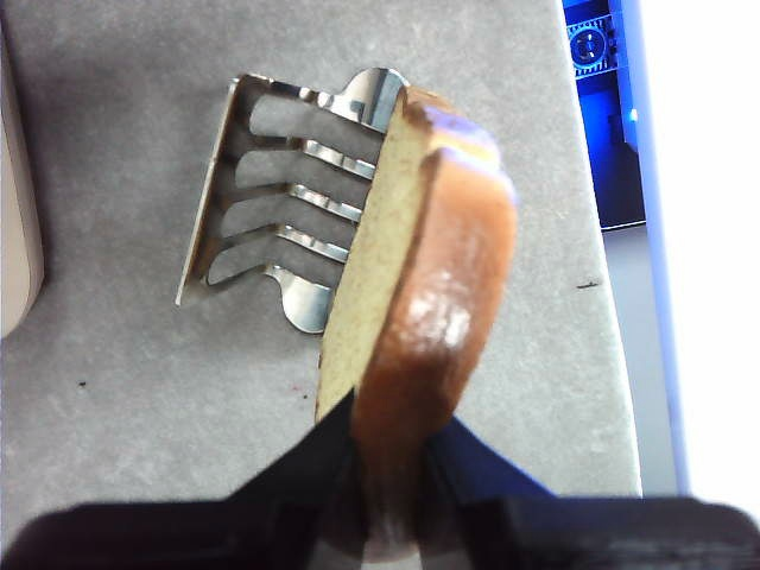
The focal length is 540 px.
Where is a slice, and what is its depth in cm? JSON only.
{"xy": [418, 297], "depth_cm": 8.3}
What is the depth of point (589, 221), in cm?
22.1
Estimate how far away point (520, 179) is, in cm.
21.9
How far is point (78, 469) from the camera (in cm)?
29.5
